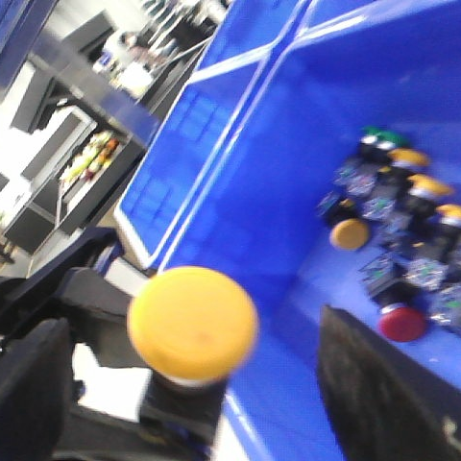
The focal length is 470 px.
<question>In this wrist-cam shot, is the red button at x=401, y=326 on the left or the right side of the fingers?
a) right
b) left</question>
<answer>a)</answer>
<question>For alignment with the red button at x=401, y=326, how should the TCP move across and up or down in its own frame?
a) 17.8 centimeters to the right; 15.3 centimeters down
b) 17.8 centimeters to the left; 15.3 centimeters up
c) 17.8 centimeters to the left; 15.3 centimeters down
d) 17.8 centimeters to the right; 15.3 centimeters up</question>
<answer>a)</answer>
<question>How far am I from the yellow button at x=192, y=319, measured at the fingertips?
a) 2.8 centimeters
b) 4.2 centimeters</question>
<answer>a)</answer>
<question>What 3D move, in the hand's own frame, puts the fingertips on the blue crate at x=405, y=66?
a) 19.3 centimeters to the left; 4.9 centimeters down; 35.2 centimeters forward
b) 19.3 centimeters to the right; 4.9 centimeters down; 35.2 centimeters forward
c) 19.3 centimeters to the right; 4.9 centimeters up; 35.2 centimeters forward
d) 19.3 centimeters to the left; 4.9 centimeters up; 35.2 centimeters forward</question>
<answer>c)</answer>
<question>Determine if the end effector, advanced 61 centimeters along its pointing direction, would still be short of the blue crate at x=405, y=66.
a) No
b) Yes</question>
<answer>a)</answer>
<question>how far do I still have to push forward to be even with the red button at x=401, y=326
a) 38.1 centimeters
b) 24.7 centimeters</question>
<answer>b)</answer>
